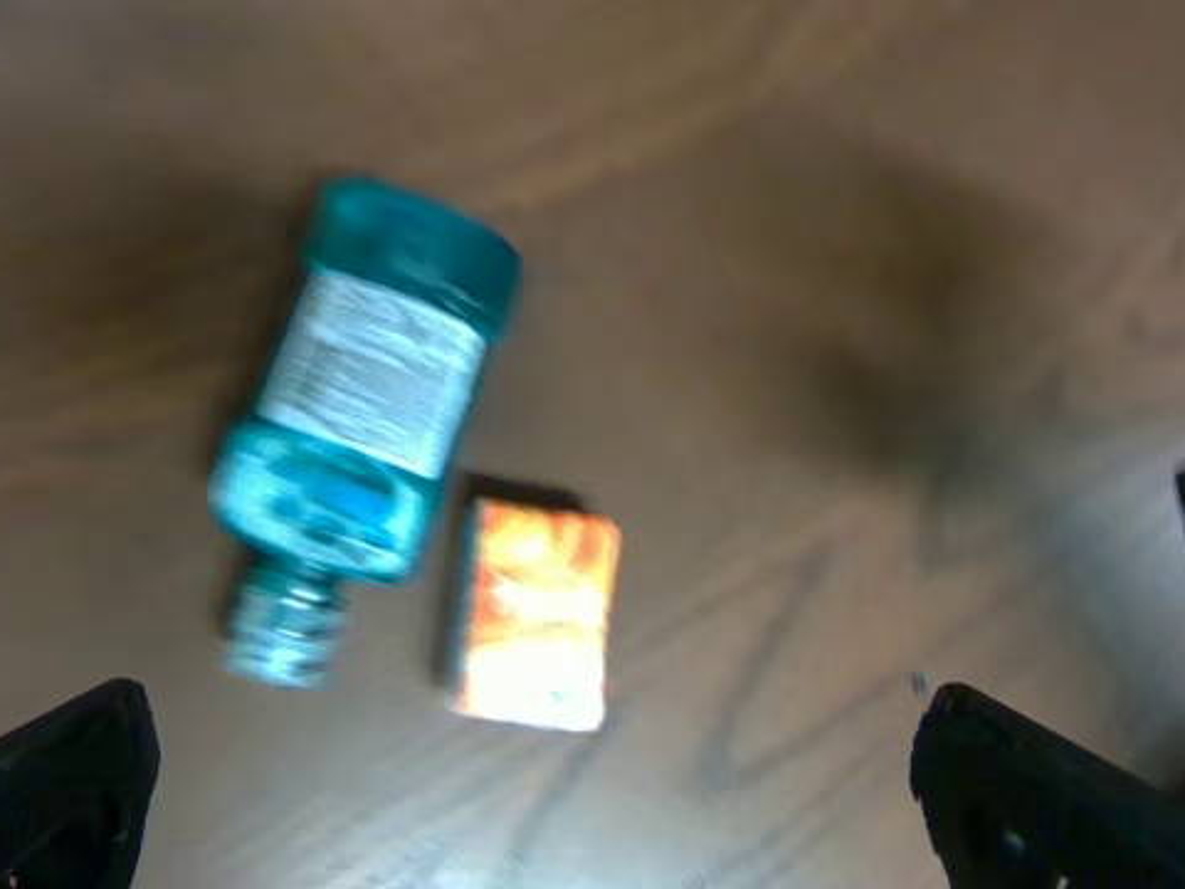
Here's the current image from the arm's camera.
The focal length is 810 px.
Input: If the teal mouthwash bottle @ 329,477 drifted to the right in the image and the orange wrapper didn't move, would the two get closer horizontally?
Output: yes
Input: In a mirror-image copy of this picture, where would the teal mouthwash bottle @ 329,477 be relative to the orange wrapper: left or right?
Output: right
